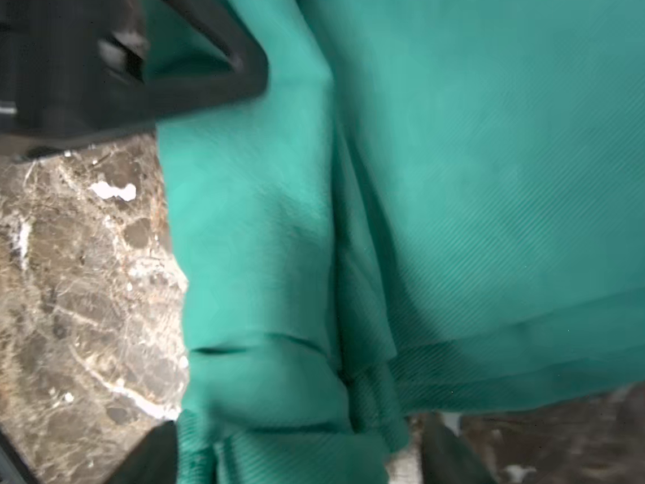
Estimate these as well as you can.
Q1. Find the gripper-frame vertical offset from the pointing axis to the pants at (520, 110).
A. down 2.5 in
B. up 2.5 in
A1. B. up 2.5 in

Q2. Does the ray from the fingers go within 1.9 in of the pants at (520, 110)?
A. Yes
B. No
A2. B. No

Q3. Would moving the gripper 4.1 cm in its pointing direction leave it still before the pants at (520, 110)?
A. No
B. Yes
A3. B. Yes

